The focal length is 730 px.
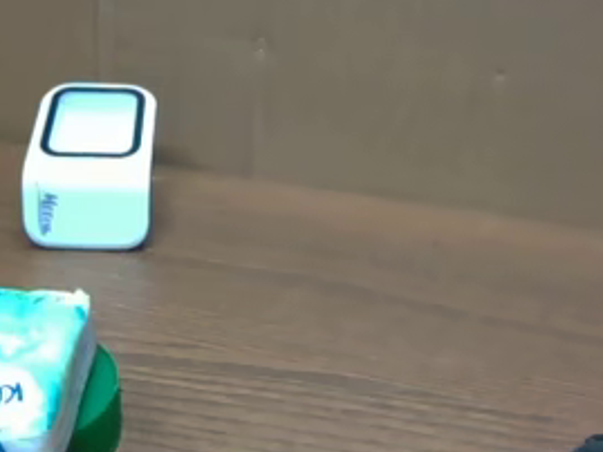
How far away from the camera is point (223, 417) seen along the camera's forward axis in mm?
373

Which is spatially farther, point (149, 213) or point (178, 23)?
point (178, 23)

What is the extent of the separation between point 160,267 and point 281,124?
0.195 m

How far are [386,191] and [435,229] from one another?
0.227 feet

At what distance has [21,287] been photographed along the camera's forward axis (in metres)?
0.461

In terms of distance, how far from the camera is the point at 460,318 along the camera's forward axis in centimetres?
47.9

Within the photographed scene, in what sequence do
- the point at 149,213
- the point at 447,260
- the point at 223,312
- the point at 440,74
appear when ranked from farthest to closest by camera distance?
the point at 440,74 → the point at 447,260 → the point at 149,213 → the point at 223,312

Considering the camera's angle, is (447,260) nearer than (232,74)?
Yes

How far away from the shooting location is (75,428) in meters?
0.237

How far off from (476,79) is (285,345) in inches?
11.17

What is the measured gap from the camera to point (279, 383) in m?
0.402

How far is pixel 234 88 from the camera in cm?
63.0

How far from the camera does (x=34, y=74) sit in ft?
2.176

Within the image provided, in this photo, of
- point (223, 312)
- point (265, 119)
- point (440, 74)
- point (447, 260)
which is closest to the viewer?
point (223, 312)

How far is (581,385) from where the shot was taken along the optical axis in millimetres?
426

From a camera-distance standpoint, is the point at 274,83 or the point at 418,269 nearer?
the point at 418,269

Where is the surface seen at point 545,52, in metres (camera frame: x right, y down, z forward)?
(0.183, -0.132, 0.569)

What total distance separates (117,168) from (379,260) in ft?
0.653

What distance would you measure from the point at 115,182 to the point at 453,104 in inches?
11.05

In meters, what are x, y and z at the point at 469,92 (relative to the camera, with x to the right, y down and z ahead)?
(0.132, -0.107, 0.593)

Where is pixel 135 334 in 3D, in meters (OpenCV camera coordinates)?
(-0.100, 0.065, 0.428)

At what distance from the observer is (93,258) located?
502mm

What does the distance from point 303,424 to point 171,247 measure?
0.652 ft
